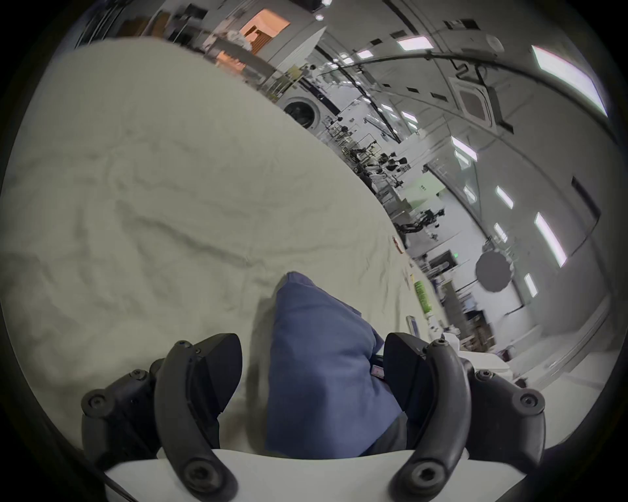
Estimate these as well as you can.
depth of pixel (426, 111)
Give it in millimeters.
5494 mm
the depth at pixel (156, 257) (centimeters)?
11.2 cm
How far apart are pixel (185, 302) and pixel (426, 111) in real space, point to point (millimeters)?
9425 mm
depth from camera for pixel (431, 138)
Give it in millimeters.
5374 mm
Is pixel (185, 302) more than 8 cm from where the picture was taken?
yes
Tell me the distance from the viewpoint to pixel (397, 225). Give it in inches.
168.3 in
